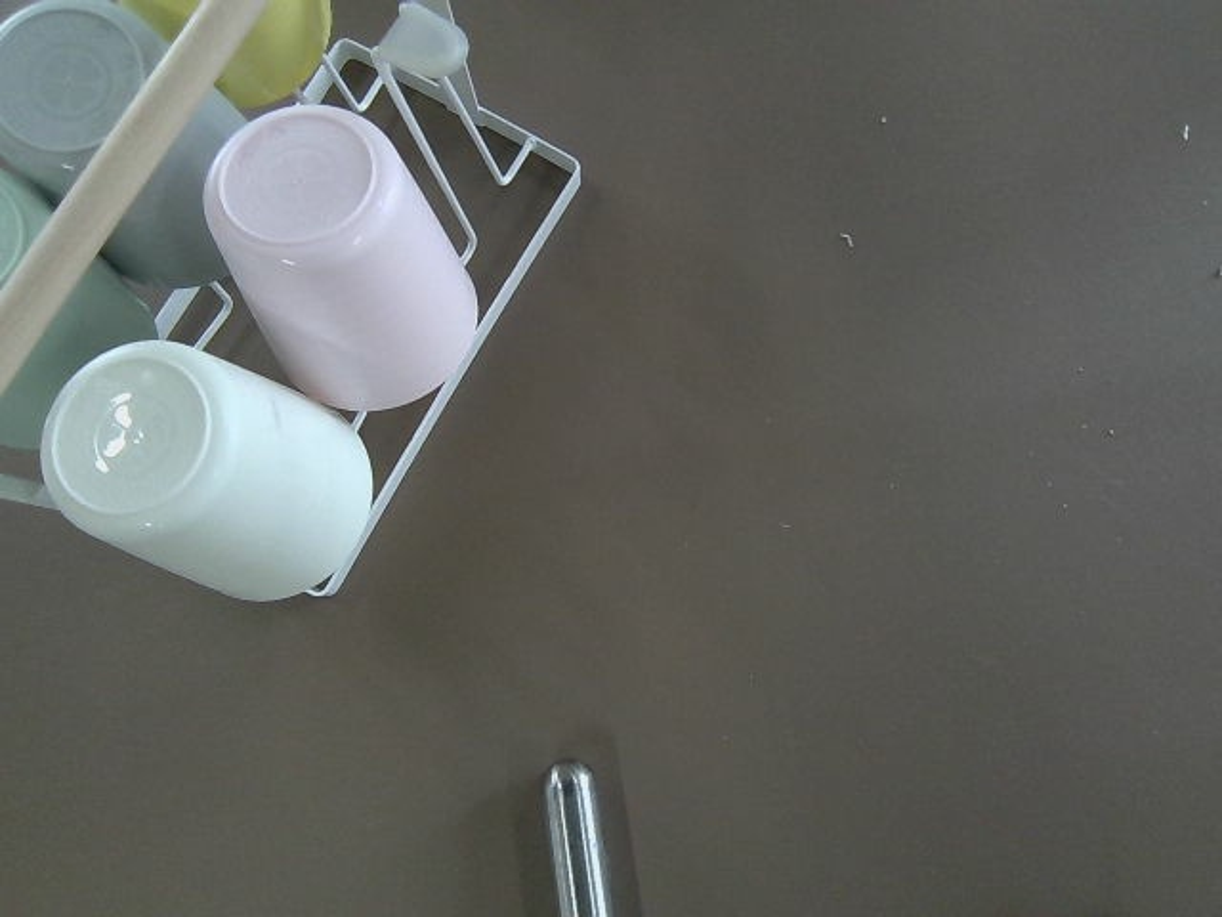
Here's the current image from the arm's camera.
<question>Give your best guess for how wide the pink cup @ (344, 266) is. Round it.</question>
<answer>roughly 6 centimetres</answer>
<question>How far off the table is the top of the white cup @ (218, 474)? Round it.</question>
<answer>roughly 16 centimetres</answer>
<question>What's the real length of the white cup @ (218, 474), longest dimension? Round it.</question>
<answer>roughly 10 centimetres</answer>
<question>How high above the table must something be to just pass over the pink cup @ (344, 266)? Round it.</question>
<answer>roughly 16 centimetres</answer>
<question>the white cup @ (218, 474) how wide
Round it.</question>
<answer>roughly 6 centimetres</answer>
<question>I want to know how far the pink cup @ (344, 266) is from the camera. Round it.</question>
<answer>roughly 25 centimetres</answer>
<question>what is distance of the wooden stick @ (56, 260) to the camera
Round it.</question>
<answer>roughly 24 centimetres</answer>
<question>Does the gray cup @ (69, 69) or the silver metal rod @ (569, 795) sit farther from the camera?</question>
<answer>the silver metal rod</answer>
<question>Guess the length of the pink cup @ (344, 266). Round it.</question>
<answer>roughly 10 centimetres</answer>
